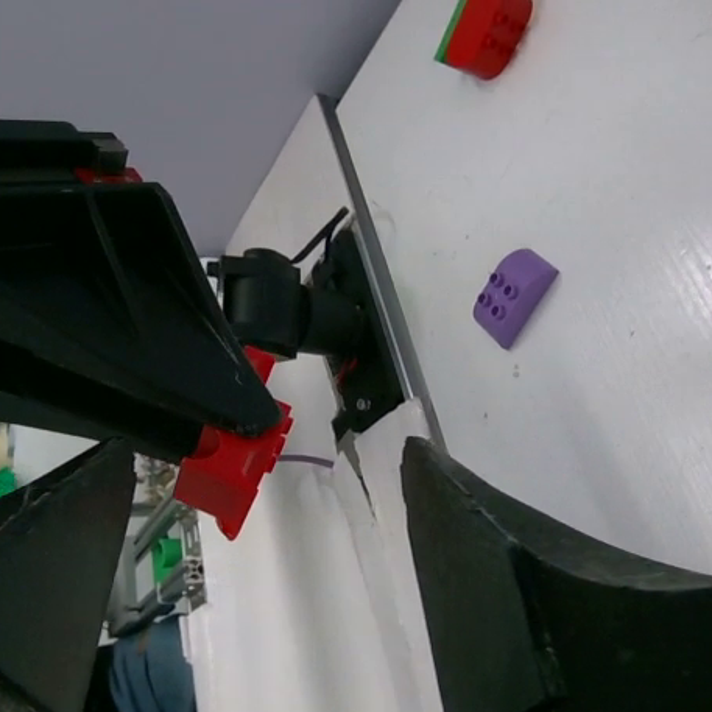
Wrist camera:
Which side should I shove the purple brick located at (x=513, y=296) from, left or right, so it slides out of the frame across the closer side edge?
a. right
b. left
b

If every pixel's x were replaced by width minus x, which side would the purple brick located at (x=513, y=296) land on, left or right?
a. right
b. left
b

